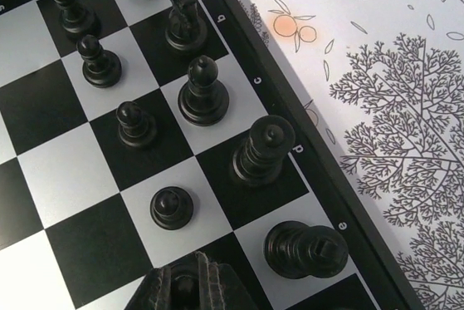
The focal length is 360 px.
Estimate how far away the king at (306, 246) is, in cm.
9.5
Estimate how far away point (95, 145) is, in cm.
14.0
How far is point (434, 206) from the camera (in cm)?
14.3
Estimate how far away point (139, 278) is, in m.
0.128
